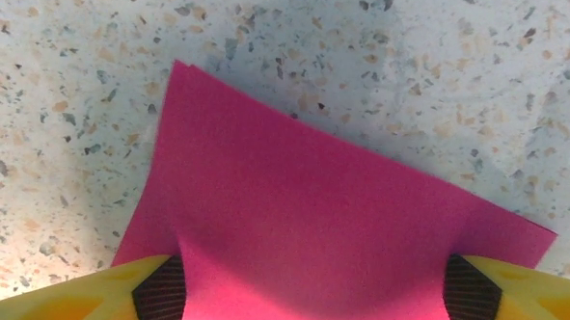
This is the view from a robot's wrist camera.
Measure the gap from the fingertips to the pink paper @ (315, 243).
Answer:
0.4 in.
